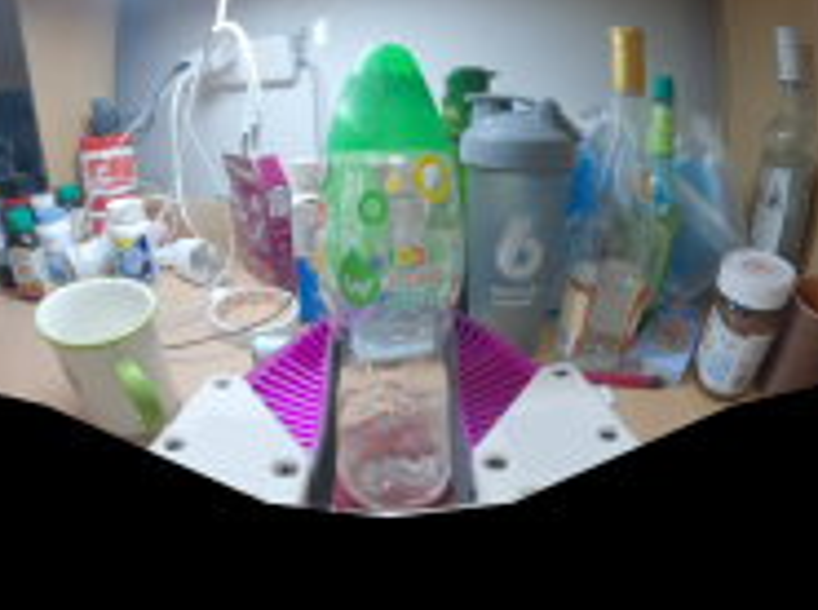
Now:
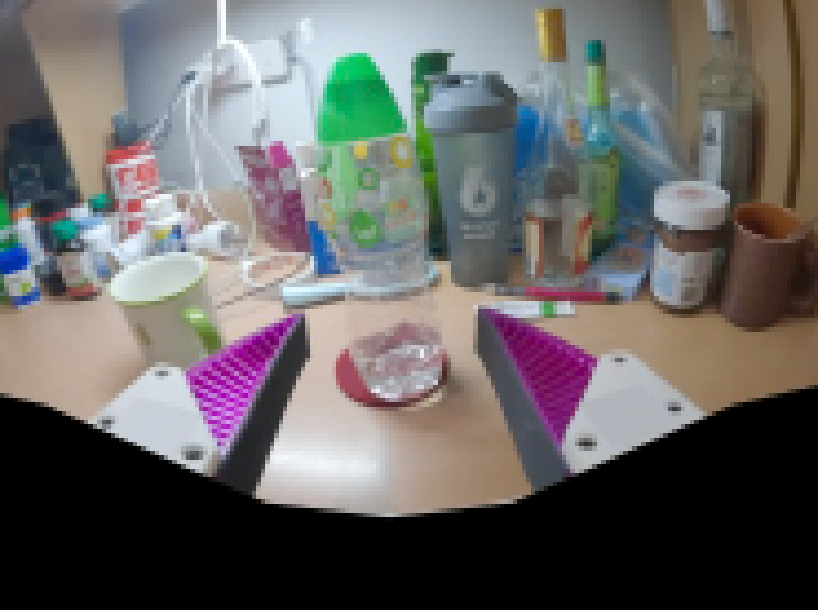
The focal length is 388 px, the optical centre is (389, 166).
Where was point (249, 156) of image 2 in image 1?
[237, 167]
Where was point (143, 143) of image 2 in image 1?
[121, 135]
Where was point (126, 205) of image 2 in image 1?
[92, 202]
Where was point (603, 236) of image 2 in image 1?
[648, 308]
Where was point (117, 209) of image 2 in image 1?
[82, 205]
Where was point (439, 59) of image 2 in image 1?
[479, 78]
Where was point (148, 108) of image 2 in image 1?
[134, 98]
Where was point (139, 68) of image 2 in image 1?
[134, 53]
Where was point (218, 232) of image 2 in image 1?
[190, 250]
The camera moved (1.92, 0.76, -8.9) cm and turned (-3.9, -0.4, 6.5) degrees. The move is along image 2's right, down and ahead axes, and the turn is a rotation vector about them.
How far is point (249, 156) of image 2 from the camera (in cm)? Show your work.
Same point in image 1: (237, 167)
Lens distortion: too large to triangulate
Depth ≈ 52.1 cm
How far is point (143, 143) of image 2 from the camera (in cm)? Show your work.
Same point in image 1: (121, 135)
Lens distortion: too large to triangulate
Depth ≈ 58.2 cm
